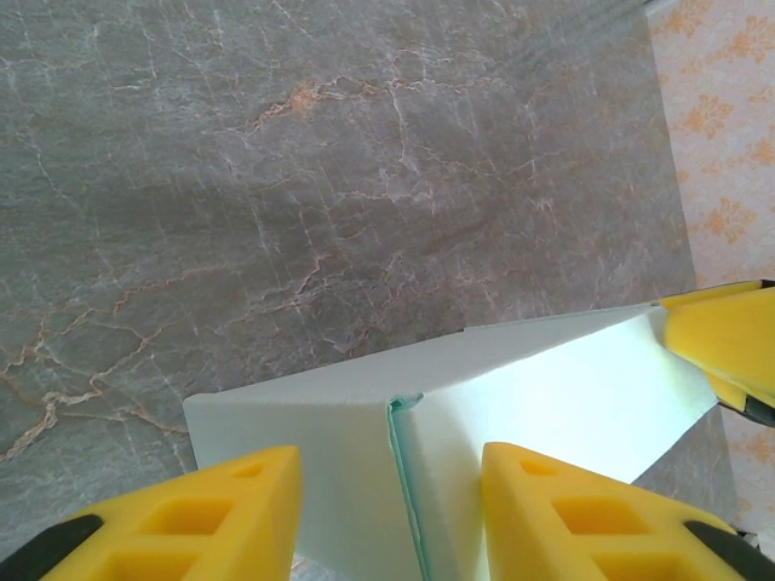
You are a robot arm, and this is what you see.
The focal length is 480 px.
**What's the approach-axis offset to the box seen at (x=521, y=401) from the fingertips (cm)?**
1.8 cm

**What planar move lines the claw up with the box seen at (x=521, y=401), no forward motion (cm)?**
right by 3.0 cm, then up by 0.2 cm

